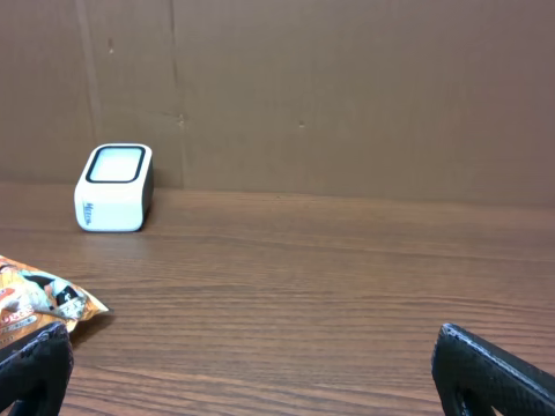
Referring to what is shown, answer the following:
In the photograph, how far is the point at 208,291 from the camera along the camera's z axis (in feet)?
1.296

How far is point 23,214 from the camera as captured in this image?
1.728 ft

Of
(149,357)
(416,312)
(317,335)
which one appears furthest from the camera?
(416,312)

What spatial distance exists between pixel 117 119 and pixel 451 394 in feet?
2.023

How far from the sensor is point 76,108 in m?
0.587

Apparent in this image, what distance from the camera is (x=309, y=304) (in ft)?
1.266

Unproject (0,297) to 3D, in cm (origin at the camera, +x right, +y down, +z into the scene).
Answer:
(-22.1, 7.1, 28.1)

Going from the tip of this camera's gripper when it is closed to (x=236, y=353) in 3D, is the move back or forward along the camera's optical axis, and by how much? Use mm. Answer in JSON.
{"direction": "forward", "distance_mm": 229}

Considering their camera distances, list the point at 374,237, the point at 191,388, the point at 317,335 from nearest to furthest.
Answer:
the point at 191,388, the point at 317,335, the point at 374,237

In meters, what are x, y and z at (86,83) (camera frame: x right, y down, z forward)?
(-0.303, -0.197, 0.570)

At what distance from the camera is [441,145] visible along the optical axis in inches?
23.58

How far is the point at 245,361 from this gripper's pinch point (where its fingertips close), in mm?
242

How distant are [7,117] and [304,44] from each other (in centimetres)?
50.5

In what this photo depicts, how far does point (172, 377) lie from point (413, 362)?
20.2 centimetres

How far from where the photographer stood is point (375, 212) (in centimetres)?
58.9

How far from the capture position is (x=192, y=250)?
0.466 m

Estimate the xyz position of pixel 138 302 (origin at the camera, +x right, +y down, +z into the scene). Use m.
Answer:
(-0.142, 0.096, 0.373)

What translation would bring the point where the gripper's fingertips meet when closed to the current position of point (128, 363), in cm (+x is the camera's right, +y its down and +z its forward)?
(-11.7, 9.6, 21.1)

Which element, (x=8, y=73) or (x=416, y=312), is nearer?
(x=416, y=312)

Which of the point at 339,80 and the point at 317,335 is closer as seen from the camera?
the point at 317,335

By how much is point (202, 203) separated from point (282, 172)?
0.466 feet

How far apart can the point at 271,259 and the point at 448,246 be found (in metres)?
0.235

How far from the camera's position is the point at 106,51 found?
54.8 centimetres

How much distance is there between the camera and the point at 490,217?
23.30 inches

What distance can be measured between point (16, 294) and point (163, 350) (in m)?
0.128

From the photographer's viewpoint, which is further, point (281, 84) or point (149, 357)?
point (281, 84)

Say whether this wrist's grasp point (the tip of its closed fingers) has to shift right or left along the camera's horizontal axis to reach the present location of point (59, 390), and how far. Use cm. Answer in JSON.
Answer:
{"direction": "left", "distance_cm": 4.5}
